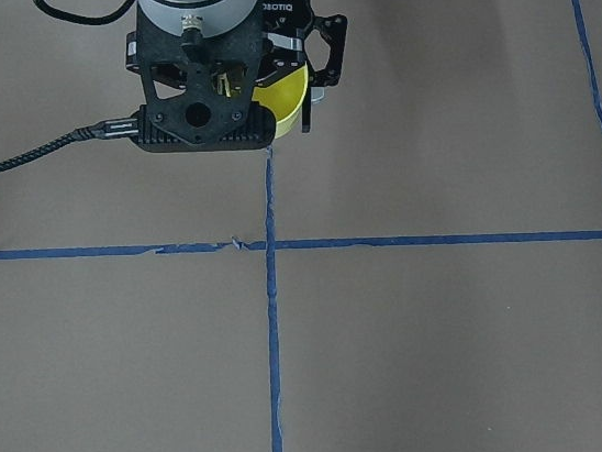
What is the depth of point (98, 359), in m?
0.780
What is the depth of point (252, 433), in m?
0.755
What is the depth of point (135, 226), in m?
0.840
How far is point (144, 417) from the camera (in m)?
0.757
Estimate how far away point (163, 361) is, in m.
0.781
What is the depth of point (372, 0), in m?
0.971
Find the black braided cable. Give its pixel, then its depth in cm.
(112, 128), 44.6 cm
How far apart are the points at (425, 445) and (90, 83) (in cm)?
55.4
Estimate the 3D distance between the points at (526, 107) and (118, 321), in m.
0.532
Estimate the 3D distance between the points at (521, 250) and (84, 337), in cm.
47.9
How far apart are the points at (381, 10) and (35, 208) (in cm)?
48.0
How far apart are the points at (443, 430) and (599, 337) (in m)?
0.199
